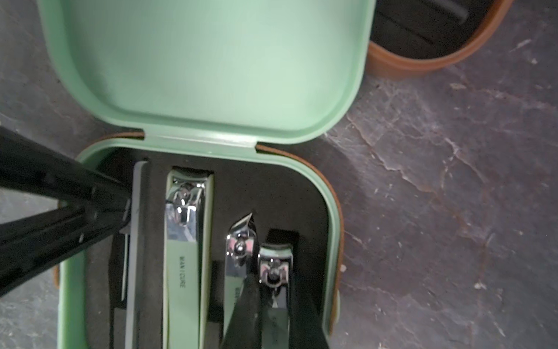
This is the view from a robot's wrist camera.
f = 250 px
> please estimate depth for the large clipper at (183, 265)
Give it in cm.
That's 10.4 centimeters.
> What's the range from the camera to the black insert at (273, 185)? Give it in cm.
Depth: 9.9 centimeters.
> In the actual world, pixel (424, 82) is how far from the file at (133, 265)? Give it in cm.
Best guess: 14.1 centimeters.
> Quick one: depth of the file at (133, 265)? Give it in cm.
Maybe 10.7 centimeters.
